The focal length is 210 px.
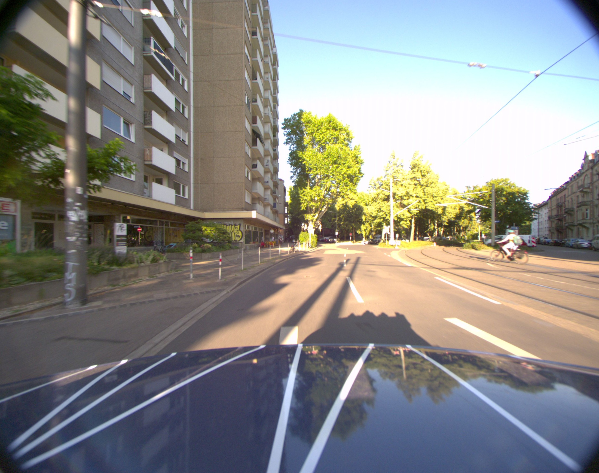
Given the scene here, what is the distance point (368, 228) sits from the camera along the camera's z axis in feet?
201

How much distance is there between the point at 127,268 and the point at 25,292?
273cm

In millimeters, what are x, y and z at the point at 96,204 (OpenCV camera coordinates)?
(-11995, -2017, 12337)

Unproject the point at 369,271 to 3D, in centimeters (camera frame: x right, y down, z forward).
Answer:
(320, 149, 974)

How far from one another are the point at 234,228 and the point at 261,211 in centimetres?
601

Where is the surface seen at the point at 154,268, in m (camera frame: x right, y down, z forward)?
(-5.48, 1.12, 7.88)

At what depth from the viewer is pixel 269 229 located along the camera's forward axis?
3628 cm

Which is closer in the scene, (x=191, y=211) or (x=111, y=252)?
(x=111, y=252)

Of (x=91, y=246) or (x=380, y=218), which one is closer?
(x=91, y=246)

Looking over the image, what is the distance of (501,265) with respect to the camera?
38.2ft

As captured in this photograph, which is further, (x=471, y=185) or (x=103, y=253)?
(x=471, y=185)

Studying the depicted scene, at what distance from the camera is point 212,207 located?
22.4 meters

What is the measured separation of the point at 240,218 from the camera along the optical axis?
2187 centimetres

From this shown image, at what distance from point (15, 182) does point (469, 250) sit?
31635mm

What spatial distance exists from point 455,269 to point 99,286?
45.0ft

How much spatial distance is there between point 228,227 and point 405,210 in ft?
93.8

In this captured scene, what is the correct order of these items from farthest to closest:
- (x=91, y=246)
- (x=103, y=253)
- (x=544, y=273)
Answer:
(x=91, y=246)
(x=544, y=273)
(x=103, y=253)

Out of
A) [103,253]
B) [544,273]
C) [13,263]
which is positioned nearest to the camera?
[13,263]

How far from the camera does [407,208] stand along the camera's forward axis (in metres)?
35.8

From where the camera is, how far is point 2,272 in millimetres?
4531

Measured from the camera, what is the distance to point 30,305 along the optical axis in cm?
437

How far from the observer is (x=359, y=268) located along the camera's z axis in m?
10.4

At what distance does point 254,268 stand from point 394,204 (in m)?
29.8
